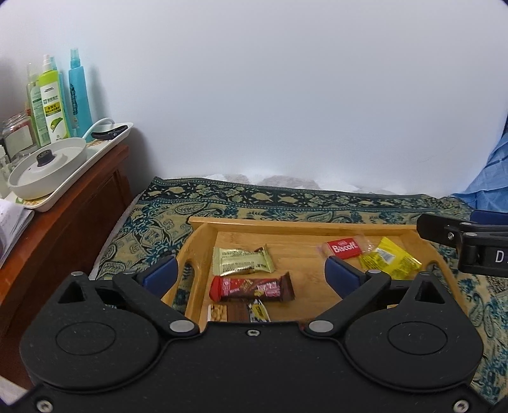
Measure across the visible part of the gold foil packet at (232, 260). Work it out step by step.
Physical span ≈ 7.4 cm
Edges: (212, 262), (270, 259)
Span in pixels = √((270 − 212)² + (262 − 259)²) = 58 px
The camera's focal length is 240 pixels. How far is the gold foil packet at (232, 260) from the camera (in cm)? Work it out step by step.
Depth = focal length × physical span ÷ span in pixels = 240 × 7.4 ÷ 58 = 30.6 cm
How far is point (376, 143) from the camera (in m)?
0.464
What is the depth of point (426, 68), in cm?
34.6
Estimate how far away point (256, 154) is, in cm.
49.7
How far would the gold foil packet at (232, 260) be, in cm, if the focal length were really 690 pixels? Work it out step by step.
Depth = focal length × physical span ÷ span in pixels = 690 × 7.4 ÷ 58 = 88.0 cm
